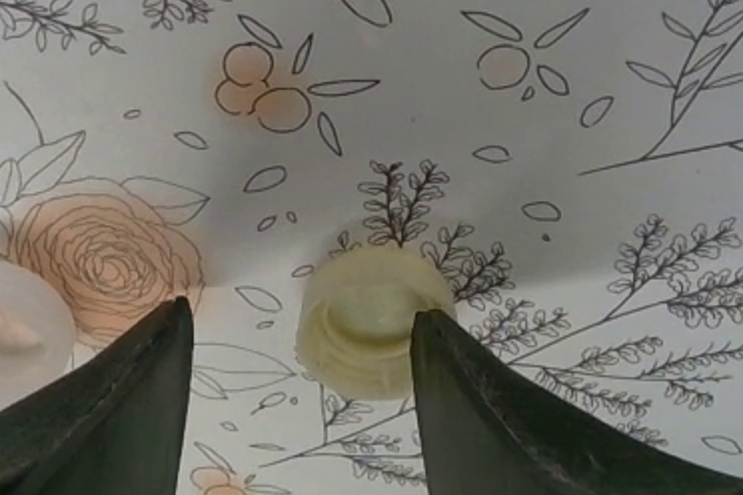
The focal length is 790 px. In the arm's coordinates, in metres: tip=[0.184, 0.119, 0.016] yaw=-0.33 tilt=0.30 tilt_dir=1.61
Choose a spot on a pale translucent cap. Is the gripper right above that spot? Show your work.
Pale translucent cap: at (366, 298)
Spot straight below the gripper: (303, 303)
Error right in the image ≈ 0.012 m
Error up in the image ≈ 0.002 m
Image right, in the arm's axes = (cos(yaw), sin(yaw)) = (cos(-0.33), sin(-0.33)) = (0.946, -0.324)
Image up, in the arm's axes = (-sin(yaw), cos(yaw)) = (0.324, 0.946)
Move = error right * image right + error up * image up = 0.012 * (0.946, -0.324) + 0.002 * (0.324, 0.946) = (0.012, -0.002) m
Goal = tip + move = (0.184, 0.119) + (0.012, -0.002) = (0.196, 0.117) m
Distance to move = sqrt(0.012^2 + (-0.002)^2) = 0.012 m
Lined up (within 0.02 m)? 0.012 < 0.02, so yes
